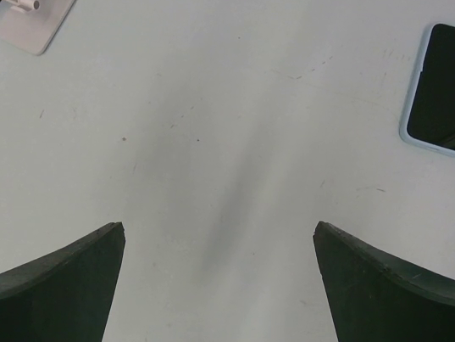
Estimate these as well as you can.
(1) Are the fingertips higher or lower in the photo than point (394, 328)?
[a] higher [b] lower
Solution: [a] higher
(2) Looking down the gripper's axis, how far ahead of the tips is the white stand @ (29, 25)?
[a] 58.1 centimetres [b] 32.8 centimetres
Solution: [b] 32.8 centimetres
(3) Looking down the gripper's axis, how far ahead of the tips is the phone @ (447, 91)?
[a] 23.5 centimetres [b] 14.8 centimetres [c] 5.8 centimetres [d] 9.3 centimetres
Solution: [a] 23.5 centimetres
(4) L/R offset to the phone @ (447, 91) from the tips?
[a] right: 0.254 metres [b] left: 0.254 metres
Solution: [a] right: 0.254 metres
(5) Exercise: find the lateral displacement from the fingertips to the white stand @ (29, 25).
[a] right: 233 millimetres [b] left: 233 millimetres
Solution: [b] left: 233 millimetres
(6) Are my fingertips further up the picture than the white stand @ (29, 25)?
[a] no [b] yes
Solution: [a] no
